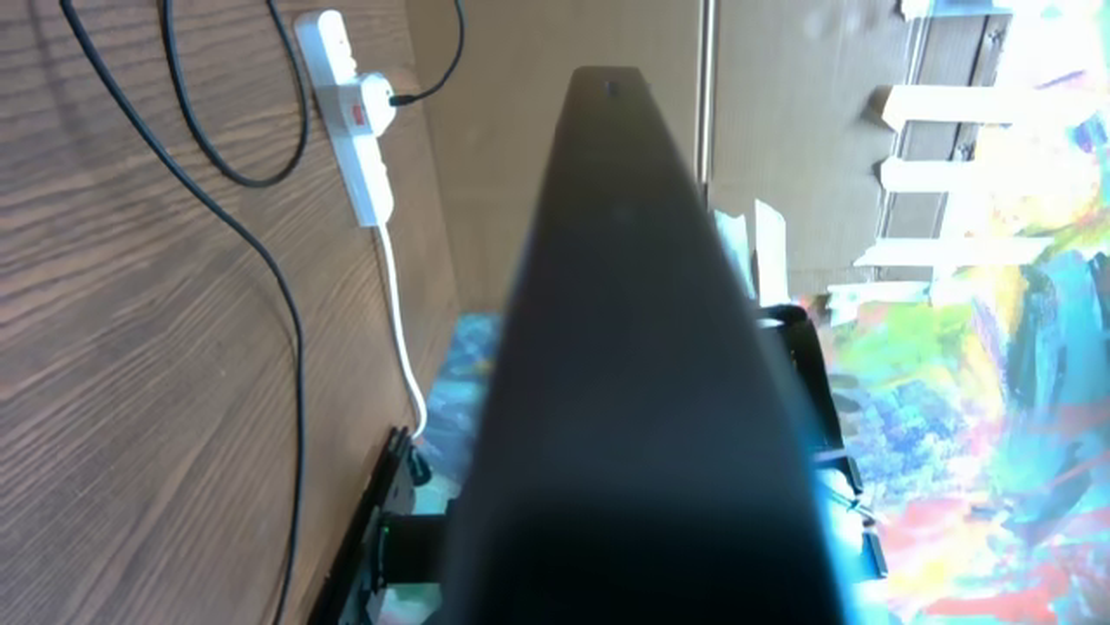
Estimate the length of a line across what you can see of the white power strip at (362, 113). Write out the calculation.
True size: about 6.2 cm
Edge pixels: (327, 125), (389, 104)
Size in pixels = sqrt((389 - 327)^2 + (125 - 104)^2) = 65 px
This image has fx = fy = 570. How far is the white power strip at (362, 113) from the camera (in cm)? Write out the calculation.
Depth = focal length * true size / size in pixels = 570 * 6.2 / 65 = 54.4 cm
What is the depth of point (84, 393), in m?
0.267
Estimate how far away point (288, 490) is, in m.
0.441
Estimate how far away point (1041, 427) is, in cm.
119.5
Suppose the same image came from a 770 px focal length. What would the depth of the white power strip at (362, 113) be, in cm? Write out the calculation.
Depth = focal length * true size / size in pixels = 770 * 6.2 / 65 = 73.4 cm
